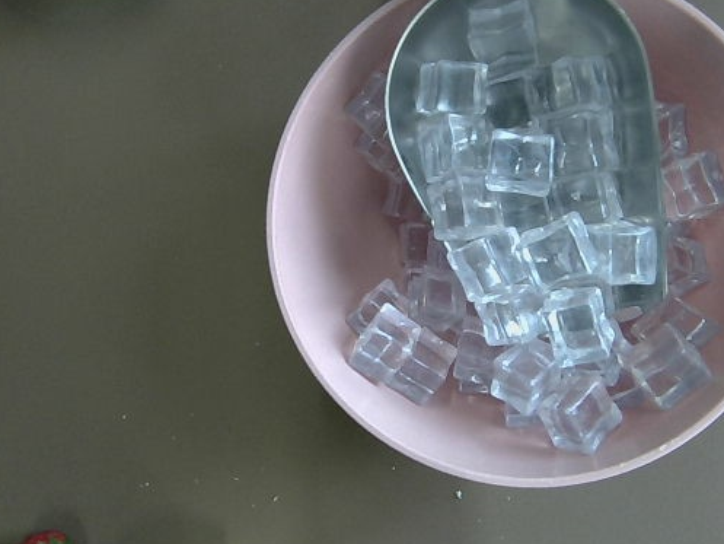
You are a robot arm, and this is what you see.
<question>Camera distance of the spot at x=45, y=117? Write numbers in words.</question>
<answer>forty-one centimetres</answer>
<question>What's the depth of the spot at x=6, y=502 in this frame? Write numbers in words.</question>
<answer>forty centimetres</answer>
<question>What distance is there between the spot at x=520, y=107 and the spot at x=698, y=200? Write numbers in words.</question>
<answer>nine centimetres</answer>
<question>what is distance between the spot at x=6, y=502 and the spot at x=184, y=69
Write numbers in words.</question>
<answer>twenty-seven centimetres</answer>
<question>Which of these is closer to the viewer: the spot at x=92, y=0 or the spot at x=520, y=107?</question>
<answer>the spot at x=520, y=107</answer>
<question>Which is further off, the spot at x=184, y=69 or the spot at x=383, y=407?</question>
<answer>the spot at x=184, y=69</answer>
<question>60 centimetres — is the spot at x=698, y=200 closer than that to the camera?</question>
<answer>yes</answer>
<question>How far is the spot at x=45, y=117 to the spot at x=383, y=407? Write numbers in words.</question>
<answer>twenty-seven centimetres</answer>
